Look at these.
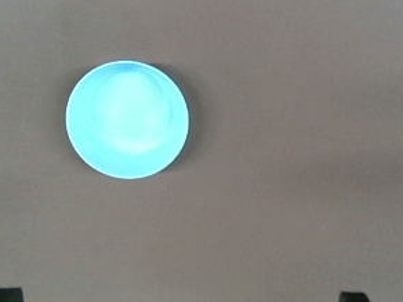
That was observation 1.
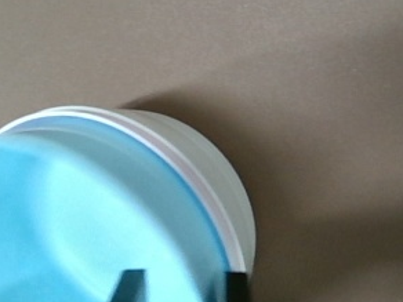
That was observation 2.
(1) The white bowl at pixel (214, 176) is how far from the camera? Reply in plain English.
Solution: I'd estimate 7.5 inches.
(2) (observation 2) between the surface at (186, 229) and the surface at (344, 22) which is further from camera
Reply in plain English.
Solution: Farther: the surface at (344, 22)
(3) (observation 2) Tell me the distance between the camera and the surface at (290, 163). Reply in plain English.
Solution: 8.3 inches or so.
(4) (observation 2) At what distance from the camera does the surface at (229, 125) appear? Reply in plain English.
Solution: 8.6 inches, roughly.
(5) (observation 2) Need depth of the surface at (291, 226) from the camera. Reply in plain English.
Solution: 8.6 inches from the camera.
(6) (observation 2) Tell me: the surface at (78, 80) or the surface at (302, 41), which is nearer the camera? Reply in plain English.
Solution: The surface at (302, 41), I think.
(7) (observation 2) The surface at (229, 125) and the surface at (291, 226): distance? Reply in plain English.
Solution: Around 1.9 inches, point to point.
